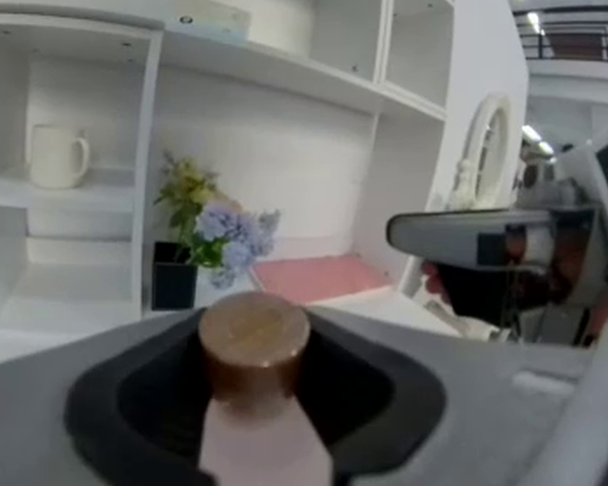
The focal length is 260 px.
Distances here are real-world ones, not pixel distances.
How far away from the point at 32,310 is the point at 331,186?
84.7 cm

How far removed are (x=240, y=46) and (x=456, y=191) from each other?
4.472ft

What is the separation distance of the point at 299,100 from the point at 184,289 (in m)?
0.570

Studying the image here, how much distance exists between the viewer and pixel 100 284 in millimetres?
481

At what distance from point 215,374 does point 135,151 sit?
57.1 cm

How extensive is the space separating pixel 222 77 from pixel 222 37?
268 mm

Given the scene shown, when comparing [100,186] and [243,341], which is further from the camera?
[100,186]

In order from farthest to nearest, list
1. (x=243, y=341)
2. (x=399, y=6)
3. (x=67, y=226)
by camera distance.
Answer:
(x=399, y=6) → (x=67, y=226) → (x=243, y=341)

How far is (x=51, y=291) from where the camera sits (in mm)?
399

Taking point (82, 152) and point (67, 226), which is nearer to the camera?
point (82, 152)

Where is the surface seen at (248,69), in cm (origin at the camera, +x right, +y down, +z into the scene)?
(-9.6, -33.8, 43.2)

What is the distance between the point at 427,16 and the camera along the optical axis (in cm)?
59.5

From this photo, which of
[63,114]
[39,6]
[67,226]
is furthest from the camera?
[67,226]

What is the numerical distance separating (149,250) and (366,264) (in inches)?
27.66

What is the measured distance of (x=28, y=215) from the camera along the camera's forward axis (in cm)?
39.7

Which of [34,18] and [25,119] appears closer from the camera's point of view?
[34,18]

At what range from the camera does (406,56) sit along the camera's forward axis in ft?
2.252

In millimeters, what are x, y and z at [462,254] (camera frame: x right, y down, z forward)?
(103, 11, 171)

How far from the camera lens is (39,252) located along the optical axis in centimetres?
43.0

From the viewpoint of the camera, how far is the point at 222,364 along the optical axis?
84 millimetres

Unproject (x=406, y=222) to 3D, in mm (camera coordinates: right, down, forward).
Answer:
(72, -12, 189)

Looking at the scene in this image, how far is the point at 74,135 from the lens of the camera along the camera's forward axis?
273 millimetres

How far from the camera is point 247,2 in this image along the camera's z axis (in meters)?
0.451
